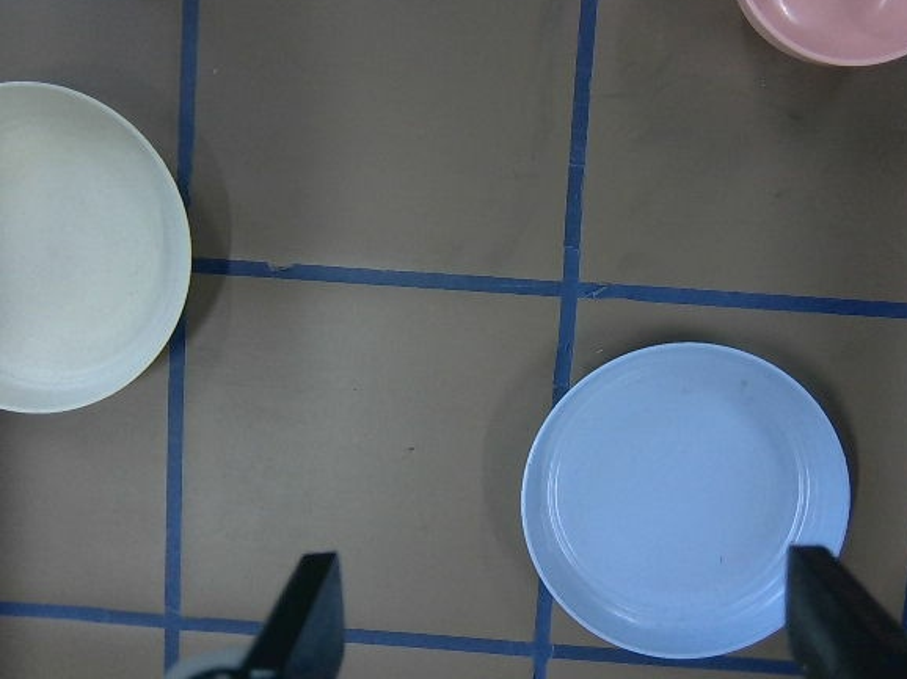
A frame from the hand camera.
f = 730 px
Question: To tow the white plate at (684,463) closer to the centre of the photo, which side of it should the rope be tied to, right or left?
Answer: left

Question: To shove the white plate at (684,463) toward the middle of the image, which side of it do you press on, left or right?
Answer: right

